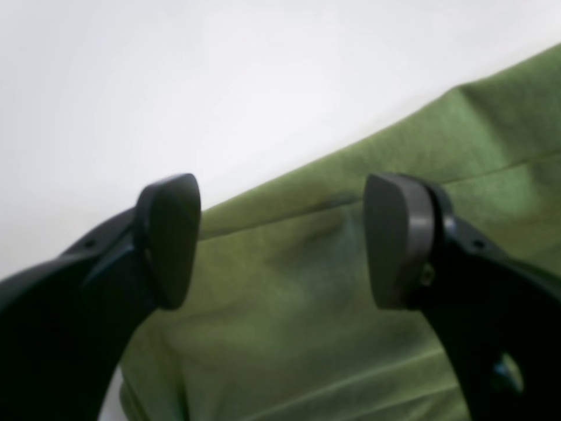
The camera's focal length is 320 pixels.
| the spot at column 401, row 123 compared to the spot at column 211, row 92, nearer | the spot at column 401, row 123 |
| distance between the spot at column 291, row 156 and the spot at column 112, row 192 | 11.0 centimeters |
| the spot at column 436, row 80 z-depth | 12.6 centimeters |
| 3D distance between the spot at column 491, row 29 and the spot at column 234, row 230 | 12.9 centimeters |
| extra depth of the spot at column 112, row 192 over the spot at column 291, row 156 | 4.4 centimeters |
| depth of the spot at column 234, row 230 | 13.4 centimeters |
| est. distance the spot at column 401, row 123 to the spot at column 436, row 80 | 2.1 centimeters |
